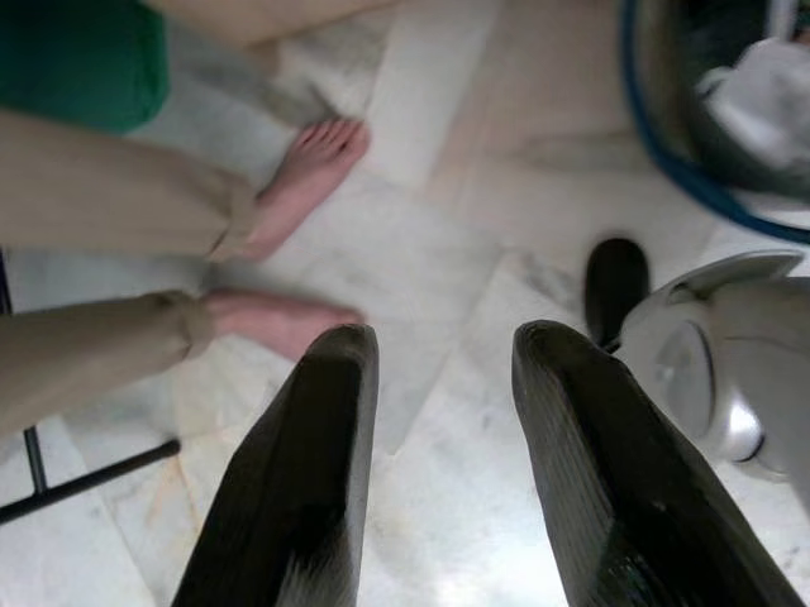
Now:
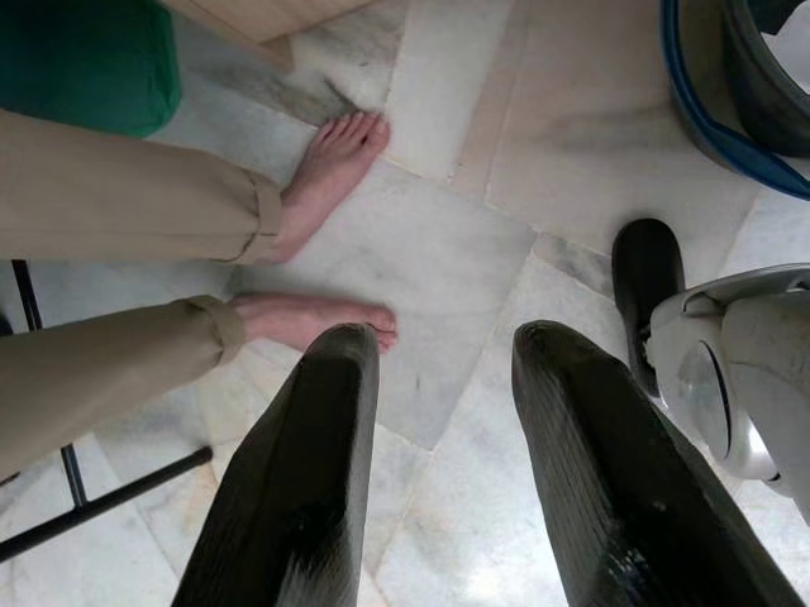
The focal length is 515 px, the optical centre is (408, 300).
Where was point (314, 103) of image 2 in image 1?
[297, 107]
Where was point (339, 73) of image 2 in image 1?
[323, 80]
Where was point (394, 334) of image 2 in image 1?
hidden
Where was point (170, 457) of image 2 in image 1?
[138, 447]
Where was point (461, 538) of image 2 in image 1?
[418, 542]
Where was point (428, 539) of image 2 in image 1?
[386, 542]
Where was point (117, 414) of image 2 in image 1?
[76, 402]
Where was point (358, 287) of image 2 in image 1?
[331, 290]
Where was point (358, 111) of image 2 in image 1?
[339, 118]
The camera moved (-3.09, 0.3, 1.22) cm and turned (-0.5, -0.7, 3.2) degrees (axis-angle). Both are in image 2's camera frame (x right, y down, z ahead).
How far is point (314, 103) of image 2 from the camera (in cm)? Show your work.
Match in image 1: (297, 107)
Lens distortion: small
Without the rotation = (297, 107) rotated by (0.5, 0.7, -3.2) degrees = (292, 109)
Parallax in x = 292 - 314 = -22 px
Pixels from centre = 292 - 408 = -116 px
Depth = (focal length * move right - pixels from centre * move ahead) / parallax = (515 * (-3.09) - (-116) * 1.22) / (-22) = (-1591.35 - (-141.52)) / (-22) = -1449.83 / (-22) = 65.9 cm
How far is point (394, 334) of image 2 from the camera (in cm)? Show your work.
Match in image 1: hidden, so can't triangulate
Depth by eye: about 67.0 cm
